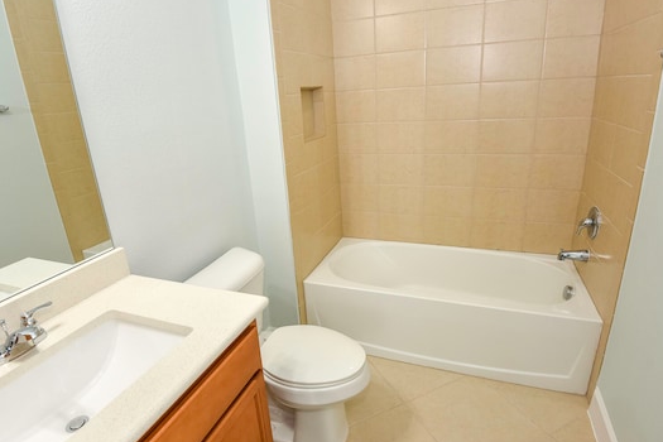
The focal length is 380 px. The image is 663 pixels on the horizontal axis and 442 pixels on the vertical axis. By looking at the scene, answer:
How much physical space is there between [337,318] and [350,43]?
5.32ft

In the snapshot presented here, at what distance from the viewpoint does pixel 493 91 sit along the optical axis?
209cm

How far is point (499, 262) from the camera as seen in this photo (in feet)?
7.65

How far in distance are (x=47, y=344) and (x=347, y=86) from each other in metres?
2.00

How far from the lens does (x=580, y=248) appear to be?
2117 millimetres

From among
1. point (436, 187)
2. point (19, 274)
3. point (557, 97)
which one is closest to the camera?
point (19, 274)

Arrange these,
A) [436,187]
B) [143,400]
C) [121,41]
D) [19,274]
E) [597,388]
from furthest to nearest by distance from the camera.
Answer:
[436,187], [597,388], [121,41], [19,274], [143,400]

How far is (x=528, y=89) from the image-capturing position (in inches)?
79.9

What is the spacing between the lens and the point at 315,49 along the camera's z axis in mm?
2035

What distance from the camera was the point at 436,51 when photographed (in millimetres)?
2122

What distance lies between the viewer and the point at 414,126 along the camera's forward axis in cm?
230

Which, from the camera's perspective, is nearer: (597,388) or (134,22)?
(134,22)

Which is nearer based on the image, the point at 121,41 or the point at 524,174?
the point at 121,41

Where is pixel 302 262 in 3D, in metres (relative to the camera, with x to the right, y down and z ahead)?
(-0.16, 0.22, 2.06)

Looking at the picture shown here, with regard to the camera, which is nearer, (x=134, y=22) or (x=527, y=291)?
(x=134, y=22)

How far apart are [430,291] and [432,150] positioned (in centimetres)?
90

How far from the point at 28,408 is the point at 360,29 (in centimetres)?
224

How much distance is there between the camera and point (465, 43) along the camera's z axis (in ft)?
6.76

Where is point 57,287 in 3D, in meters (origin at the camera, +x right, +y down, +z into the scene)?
(-0.73, 0.18, 1.00)

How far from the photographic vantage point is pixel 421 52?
2.15 metres

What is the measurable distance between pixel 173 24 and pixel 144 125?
41 centimetres

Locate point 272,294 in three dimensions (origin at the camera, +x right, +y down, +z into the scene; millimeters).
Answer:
(-326, 402, 2067)

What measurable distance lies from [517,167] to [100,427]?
2219mm
